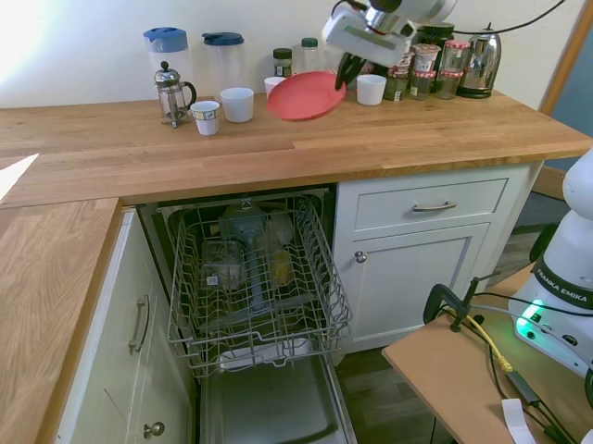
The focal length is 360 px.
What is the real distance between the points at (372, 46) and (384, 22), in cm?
6.9
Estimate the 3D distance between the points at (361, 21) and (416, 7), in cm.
15.3
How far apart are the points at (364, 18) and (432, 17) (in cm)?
15.3
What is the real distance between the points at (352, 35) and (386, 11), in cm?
15.1
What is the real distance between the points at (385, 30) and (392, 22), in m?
0.019
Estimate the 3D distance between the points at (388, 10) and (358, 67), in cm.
22.1
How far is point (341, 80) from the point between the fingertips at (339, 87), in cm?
3.0
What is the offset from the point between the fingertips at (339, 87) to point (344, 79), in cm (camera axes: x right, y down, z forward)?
0.8, -0.9, -3.0
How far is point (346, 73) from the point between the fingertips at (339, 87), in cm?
4.7
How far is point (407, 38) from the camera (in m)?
0.803
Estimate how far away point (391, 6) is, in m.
0.632
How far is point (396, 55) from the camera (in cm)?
84.6
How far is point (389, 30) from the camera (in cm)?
77.2
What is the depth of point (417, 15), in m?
0.661
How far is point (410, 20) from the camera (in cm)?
68.3
